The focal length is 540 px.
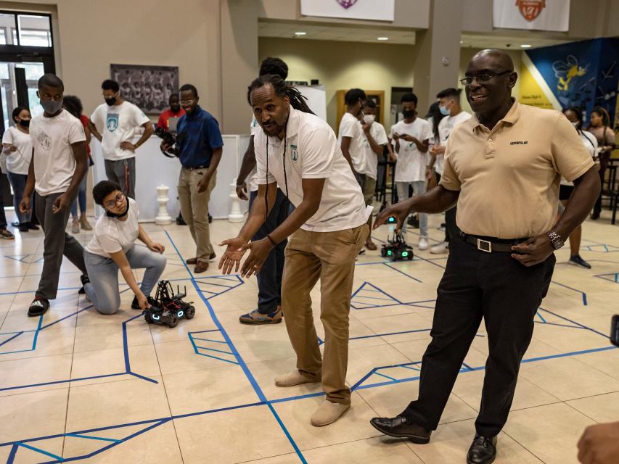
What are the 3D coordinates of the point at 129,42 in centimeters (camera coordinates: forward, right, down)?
(893, -299, -315)

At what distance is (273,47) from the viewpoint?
12.7 meters

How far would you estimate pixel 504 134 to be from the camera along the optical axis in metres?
2.19

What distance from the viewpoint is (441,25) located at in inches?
410

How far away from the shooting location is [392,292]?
4970 mm

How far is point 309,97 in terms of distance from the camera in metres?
8.78

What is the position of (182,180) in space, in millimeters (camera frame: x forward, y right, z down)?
(5493, -1294, -521)

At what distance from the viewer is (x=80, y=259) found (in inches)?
179

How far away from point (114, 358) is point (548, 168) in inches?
110

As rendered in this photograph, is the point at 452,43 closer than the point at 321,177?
No

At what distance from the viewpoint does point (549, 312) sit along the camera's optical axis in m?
4.50

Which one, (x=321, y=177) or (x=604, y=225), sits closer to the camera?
(x=321, y=177)

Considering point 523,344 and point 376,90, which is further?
point 376,90

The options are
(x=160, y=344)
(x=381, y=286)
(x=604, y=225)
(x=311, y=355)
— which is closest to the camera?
(x=311, y=355)

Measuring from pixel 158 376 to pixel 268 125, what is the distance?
1.69m

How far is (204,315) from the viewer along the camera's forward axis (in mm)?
4289

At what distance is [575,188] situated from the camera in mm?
2179

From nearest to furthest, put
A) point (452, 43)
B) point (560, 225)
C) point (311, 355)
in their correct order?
1. point (560, 225)
2. point (311, 355)
3. point (452, 43)

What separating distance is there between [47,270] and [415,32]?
8996mm

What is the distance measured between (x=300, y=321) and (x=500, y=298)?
1.10 metres

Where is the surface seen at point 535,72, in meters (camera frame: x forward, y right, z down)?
(13.79, 5.67, -4.02)

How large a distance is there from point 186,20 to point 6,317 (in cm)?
661

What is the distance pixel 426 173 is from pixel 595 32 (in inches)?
317
